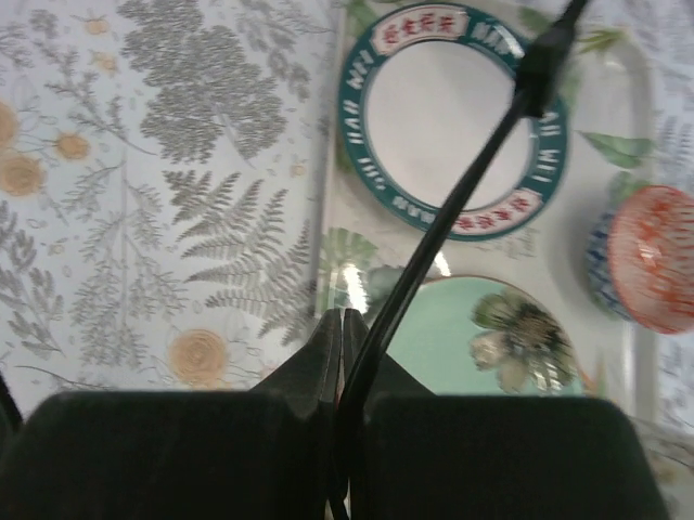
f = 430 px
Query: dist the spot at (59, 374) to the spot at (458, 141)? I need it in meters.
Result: 0.344
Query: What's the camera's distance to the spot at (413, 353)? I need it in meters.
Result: 0.322
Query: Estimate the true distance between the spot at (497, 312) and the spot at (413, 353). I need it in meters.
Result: 0.076
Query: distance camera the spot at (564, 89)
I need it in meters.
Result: 0.394
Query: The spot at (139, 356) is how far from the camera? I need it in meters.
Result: 0.296
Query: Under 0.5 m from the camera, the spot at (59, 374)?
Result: Yes
